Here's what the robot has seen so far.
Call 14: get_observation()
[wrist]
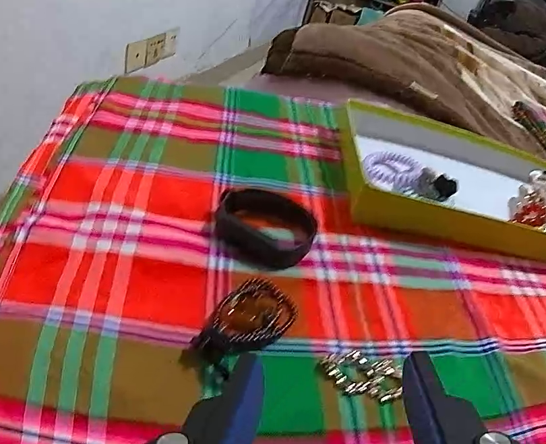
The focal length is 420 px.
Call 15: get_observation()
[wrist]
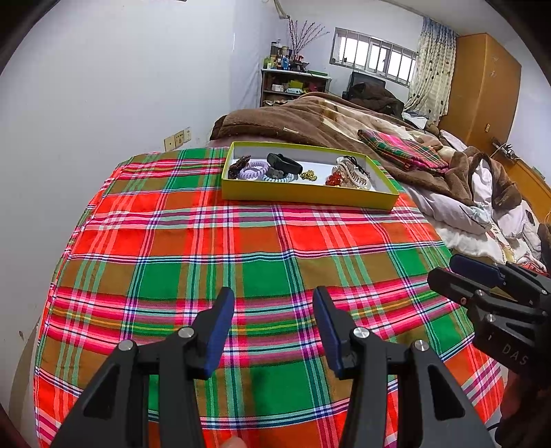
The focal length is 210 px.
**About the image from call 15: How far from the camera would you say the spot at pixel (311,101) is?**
Close to 36.9 inches.

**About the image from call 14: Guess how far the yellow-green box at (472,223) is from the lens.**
About 11.2 inches.

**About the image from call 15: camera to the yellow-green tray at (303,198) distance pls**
I'd estimate 11.6 inches.

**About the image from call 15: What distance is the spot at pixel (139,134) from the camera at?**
It's 31.5 inches away.

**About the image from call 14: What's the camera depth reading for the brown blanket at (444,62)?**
Approximately 27.0 inches.

